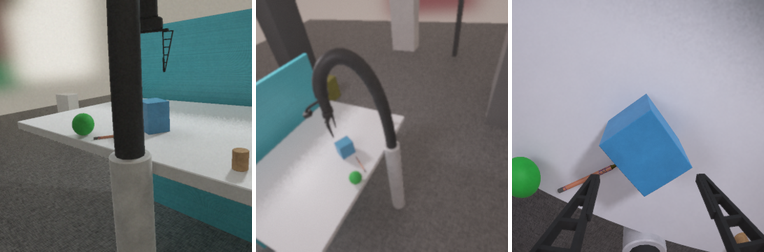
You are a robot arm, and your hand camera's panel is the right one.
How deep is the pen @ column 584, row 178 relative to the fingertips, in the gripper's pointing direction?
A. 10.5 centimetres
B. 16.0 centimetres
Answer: B. 16.0 centimetres
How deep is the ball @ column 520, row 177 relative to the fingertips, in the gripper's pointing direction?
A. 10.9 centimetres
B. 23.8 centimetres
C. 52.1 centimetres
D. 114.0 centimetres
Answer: A. 10.9 centimetres
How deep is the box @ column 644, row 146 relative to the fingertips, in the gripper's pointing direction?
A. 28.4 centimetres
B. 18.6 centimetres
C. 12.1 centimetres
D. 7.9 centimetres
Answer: D. 7.9 centimetres
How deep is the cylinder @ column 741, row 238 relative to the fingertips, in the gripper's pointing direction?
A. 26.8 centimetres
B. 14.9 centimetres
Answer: B. 14.9 centimetres
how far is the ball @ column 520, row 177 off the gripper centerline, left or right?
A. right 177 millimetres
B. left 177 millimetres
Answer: B. left 177 millimetres
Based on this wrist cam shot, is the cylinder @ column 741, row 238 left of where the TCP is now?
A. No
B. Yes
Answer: A. No
